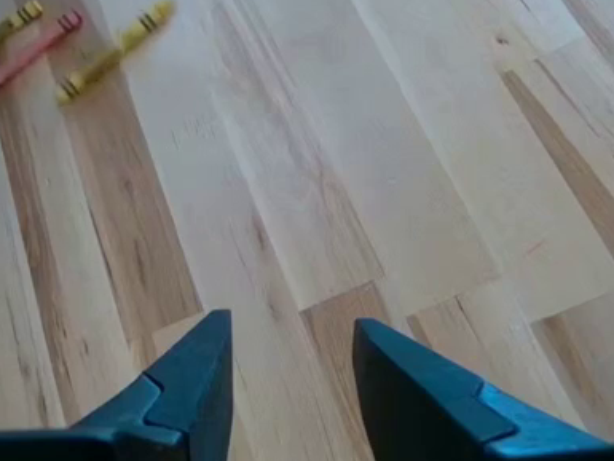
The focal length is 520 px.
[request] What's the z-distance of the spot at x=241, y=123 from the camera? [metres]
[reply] Roughly 0.280 metres from the viewpoint.
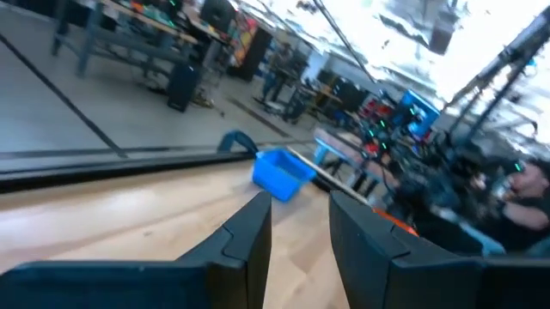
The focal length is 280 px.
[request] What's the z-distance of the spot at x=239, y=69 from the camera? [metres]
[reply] Roughly 5.726 metres from the viewpoint.
